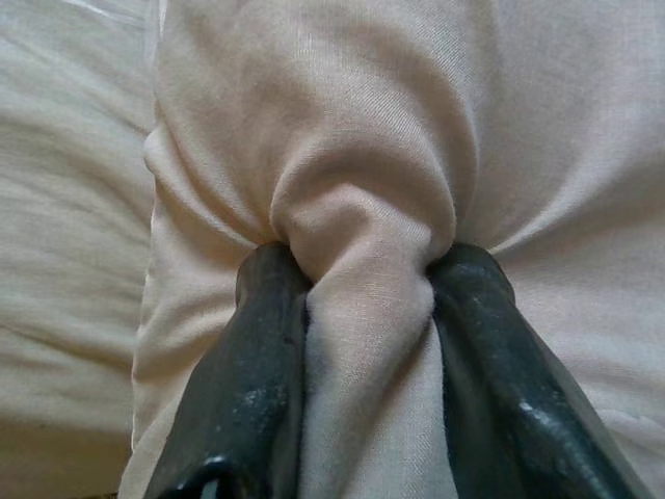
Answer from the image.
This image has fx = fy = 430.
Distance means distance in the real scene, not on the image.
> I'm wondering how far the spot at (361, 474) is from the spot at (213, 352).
2.9 cm
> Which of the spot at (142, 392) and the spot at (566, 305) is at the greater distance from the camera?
the spot at (142, 392)
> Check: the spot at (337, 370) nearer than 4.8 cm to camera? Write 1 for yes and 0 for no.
0
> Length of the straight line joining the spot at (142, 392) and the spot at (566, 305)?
11.9 cm
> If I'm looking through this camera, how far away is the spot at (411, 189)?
7.0 cm
